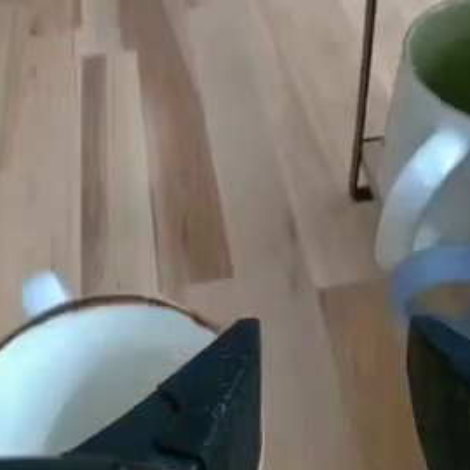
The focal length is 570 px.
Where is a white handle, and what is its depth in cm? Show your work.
Pixel: (441, 154)
Edges: (376, 260), (452, 131)
Apparent span = √((452 − 376)² + (260 − 131)²) = 150 px
Physical span ≈ 5.8 cm
Depth = focal length × physical span / apparent span = 570 × 5.8 / 150 = 22.0 cm
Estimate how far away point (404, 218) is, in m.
0.210
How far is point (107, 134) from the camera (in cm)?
40.0
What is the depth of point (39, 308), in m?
0.200
